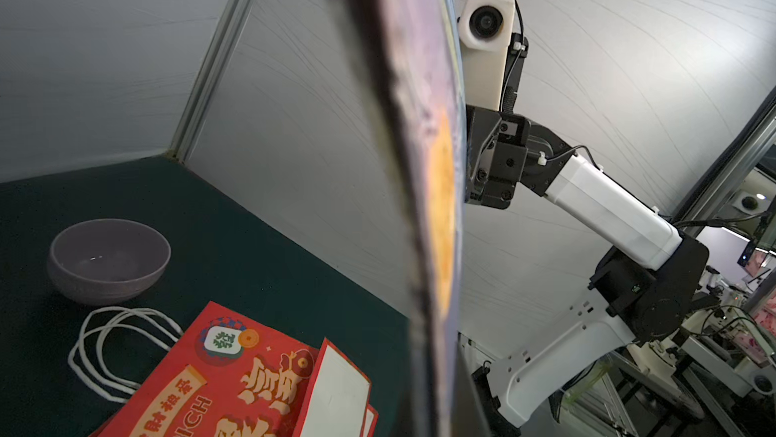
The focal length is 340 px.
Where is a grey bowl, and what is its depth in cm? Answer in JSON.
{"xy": [107, 259], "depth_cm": 44.6}
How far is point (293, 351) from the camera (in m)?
0.49
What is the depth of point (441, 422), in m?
0.07
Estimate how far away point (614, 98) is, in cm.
68.0
